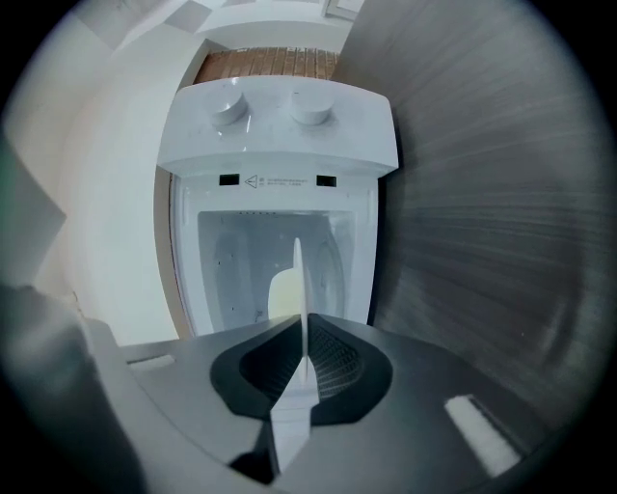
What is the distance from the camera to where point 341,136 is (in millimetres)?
110

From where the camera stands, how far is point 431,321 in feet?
0.312

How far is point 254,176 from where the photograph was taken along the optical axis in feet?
0.431

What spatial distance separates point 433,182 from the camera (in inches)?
3.78

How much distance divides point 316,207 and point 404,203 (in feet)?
0.305

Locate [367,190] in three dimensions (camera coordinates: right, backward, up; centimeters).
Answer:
(6.7, -15.3, 6.2)

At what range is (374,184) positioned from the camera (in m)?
0.152

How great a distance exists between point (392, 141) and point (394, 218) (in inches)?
3.23

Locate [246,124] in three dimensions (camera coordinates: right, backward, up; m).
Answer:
(-0.053, -0.097, 0.102)

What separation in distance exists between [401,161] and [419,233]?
8.0cm

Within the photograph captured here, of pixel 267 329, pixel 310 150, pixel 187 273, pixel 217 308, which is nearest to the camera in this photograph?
pixel 267 329

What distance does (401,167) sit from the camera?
0.427 ft

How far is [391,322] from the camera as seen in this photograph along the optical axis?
14.5cm

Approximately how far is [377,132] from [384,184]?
66mm

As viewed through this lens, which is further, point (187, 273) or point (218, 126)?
point (187, 273)

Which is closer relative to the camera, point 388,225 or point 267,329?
point 267,329

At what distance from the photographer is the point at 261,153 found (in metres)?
0.110
